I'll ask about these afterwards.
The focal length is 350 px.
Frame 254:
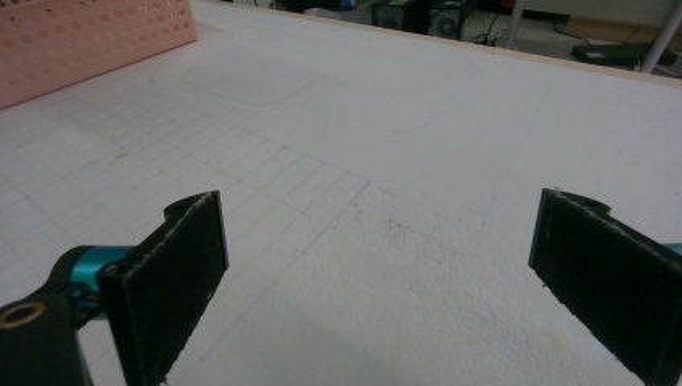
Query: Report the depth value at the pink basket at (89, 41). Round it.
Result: About 37 centimeters from the camera.
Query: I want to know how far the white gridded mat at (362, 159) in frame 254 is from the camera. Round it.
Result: The depth is 26 centimeters.
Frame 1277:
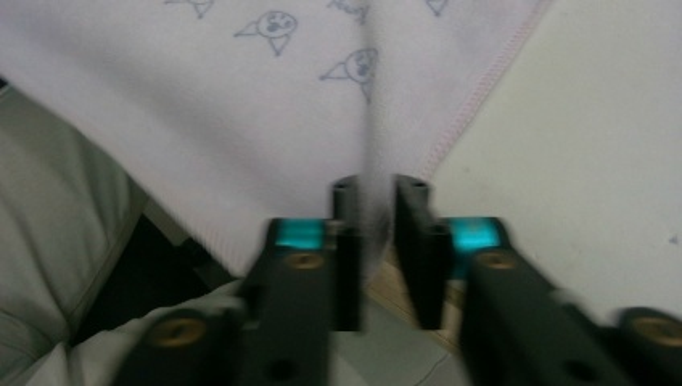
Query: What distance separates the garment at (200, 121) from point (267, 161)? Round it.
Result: ~4 centimeters
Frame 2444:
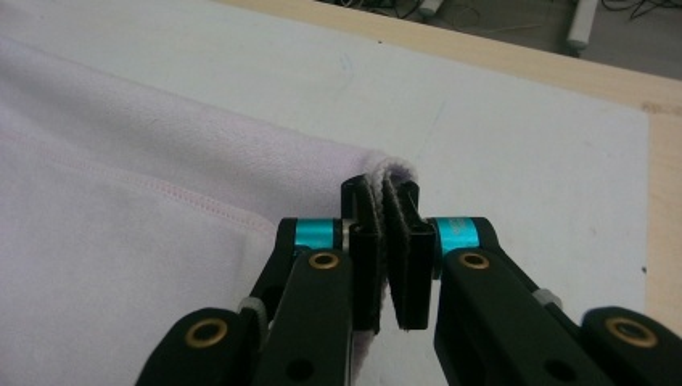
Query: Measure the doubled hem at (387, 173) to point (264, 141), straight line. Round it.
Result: Approximately 6 centimeters.
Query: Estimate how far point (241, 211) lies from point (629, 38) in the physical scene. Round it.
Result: I get 172 centimeters.
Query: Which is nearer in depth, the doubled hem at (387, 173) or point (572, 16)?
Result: That's the doubled hem at (387, 173).
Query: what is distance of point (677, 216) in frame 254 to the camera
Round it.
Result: I'd estimate 20 centimeters.
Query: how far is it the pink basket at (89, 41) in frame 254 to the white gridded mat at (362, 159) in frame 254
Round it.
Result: Close to 34 centimeters.
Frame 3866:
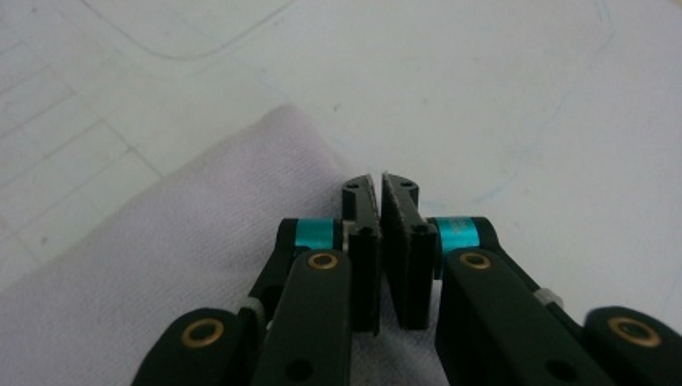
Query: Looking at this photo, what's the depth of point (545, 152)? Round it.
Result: Maybe 15 centimeters.
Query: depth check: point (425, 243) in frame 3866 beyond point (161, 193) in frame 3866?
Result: nope
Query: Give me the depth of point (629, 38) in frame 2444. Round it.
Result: The depth is 131 centimeters.
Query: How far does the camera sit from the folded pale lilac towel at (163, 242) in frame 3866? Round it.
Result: The depth is 10 centimeters.
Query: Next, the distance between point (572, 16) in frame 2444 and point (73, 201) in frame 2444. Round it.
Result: I'd say 180 centimeters.
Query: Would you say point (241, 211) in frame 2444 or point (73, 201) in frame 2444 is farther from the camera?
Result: Point (73, 201) in frame 2444, it's more distant.
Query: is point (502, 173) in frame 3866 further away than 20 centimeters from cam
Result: nope
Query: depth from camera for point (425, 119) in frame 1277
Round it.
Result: Estimated at 15 centimeters.
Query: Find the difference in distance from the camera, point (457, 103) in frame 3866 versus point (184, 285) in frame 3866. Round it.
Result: 6 centimeters behind.
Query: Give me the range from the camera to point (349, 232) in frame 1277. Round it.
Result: It's roughly 8 centimeters from the lens.
